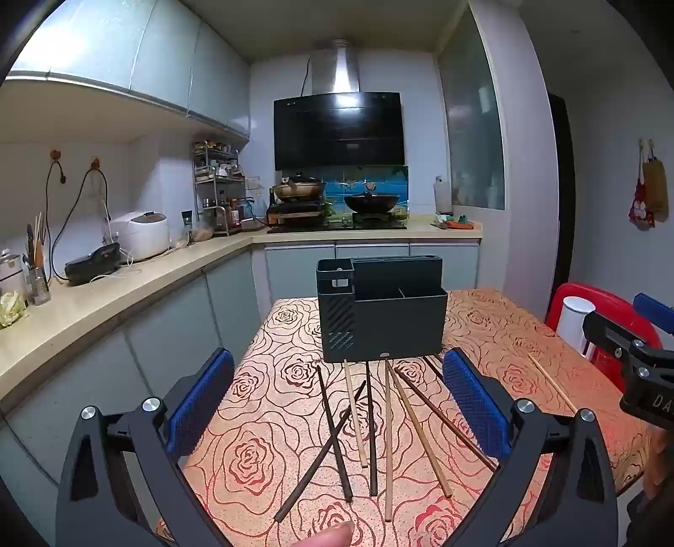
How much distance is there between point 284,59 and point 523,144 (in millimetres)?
1721

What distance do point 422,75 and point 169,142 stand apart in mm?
1729

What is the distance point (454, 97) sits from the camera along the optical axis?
1.232 meters

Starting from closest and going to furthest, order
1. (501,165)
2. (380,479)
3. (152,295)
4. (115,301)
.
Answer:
(380,479), (115,301), (152,295), (501,165)

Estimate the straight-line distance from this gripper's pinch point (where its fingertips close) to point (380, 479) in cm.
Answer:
19.7

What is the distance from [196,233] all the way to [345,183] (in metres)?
1.018

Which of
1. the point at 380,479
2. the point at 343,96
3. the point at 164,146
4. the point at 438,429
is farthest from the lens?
the point at 343,96

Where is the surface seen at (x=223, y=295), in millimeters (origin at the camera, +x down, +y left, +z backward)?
(67, 476, -1028)

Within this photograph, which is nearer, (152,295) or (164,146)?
(152,295)

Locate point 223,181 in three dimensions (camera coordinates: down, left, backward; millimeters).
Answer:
(-608, 702, -1435)

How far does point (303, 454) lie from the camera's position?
0.248 meters

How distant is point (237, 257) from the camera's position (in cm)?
115.7

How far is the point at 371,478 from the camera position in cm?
21.1

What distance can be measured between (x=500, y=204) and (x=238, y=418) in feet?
3.929

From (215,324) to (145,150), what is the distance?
1005 millimetres

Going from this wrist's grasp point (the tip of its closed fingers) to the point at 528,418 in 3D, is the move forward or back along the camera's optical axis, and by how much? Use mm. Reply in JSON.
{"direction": "back", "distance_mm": 76}

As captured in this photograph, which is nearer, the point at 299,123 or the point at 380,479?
the point at 380,479

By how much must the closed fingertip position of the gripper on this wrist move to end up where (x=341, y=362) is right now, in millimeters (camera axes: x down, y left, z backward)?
(108, -9, -298)

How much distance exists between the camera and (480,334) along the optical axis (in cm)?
47.1

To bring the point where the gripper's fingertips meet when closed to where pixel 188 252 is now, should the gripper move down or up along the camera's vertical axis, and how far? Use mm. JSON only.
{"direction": "up", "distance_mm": 149}

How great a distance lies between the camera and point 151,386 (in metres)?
0.546

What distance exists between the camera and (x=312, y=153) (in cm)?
153.7

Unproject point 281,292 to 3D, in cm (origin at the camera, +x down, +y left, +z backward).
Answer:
(6.9, 29.3, -136.9)

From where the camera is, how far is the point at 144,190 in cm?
102.9

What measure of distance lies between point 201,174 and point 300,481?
156.6cm

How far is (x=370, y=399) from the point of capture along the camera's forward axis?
1.096 feet
